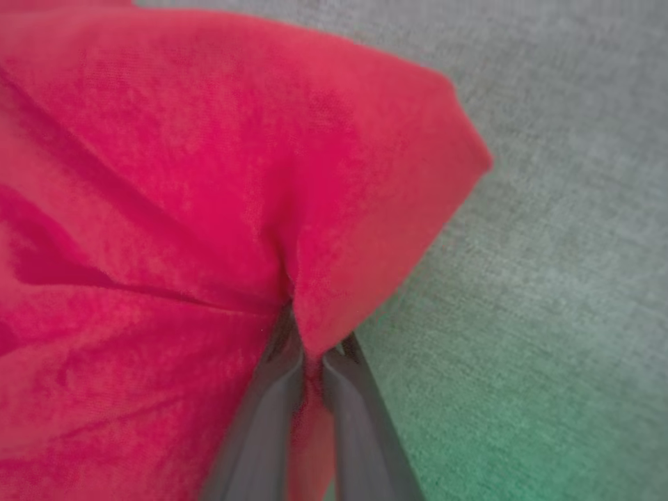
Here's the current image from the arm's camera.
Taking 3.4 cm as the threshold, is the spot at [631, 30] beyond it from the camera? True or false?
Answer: true
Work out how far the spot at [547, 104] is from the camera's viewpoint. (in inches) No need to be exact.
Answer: Approximately 3 in.
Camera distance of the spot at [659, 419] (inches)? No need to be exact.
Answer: Its depth is about 3 in.
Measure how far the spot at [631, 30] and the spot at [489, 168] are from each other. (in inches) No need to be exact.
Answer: Close to 2 in.
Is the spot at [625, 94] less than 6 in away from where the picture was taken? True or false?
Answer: true
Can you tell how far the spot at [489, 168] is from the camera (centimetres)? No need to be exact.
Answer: Somewhere near 9 cm.
